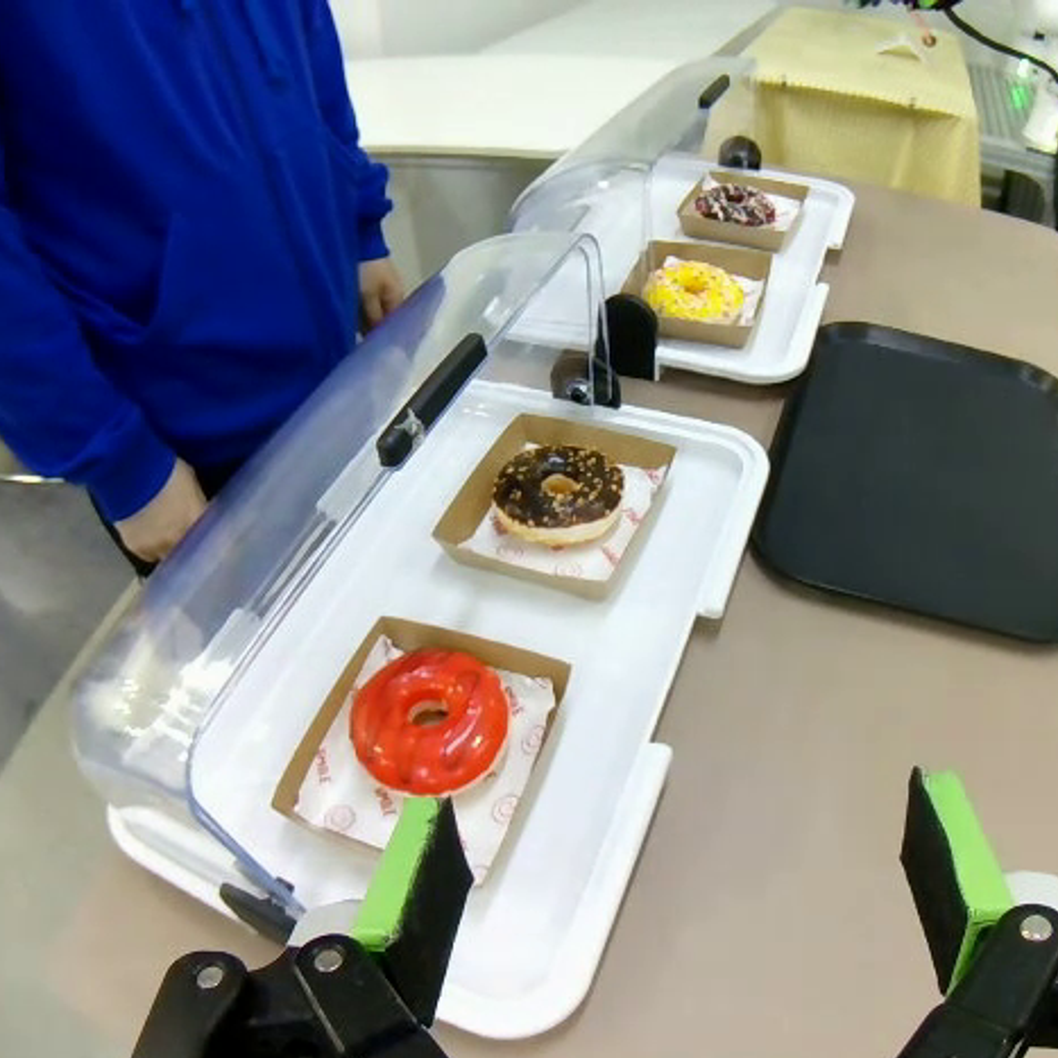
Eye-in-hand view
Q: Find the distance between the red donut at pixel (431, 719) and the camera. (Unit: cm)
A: It's 45.6 cm away.
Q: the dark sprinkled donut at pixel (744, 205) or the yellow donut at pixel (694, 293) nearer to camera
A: The yellow donut is in front.
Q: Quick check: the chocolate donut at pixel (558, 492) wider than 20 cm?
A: no
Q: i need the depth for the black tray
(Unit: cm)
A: 61.9 cm.
